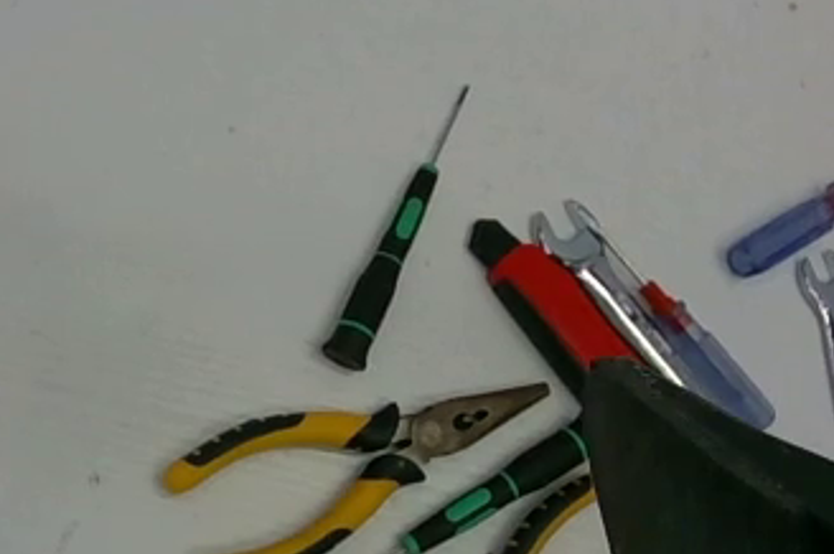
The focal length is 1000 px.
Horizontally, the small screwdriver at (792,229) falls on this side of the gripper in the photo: right
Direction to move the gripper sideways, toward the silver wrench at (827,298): right.
